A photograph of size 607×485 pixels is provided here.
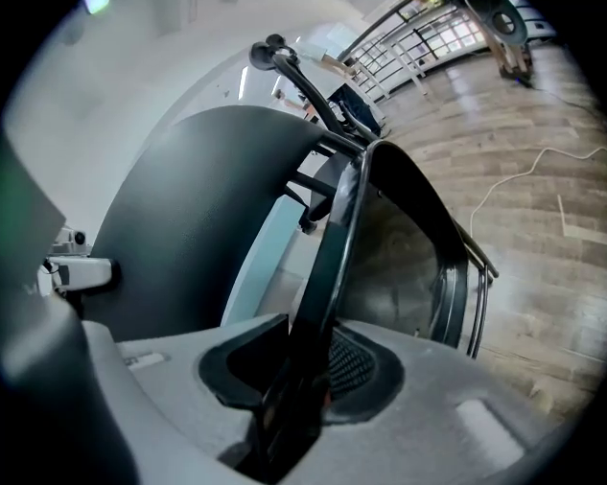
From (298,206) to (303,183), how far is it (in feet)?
1.667

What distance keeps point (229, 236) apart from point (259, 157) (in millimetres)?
95

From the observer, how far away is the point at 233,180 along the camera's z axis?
0.465 feet

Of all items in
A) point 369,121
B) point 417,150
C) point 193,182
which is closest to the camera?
point 193,182

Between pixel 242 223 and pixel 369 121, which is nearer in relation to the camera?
pixel 242 223

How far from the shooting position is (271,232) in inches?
5.22

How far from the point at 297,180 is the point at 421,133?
122.4cm

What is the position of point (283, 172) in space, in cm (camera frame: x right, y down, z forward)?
(-2.4, -8.4, 16.1)

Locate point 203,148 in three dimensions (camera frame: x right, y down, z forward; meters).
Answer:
(-0.112, -0.106, 0.126)

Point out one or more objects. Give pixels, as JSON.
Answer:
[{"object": "seat panel", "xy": [333, 256]}]

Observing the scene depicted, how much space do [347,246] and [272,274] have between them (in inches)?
3.18

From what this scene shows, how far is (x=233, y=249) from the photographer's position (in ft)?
0.482

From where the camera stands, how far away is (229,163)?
138 mm

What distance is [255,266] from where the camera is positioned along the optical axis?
0.130 m

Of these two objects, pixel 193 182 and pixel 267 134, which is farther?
pixel 267 134

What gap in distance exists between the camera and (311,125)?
0.531 ft

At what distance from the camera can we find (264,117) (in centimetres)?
14.5

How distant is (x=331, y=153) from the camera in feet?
3.140
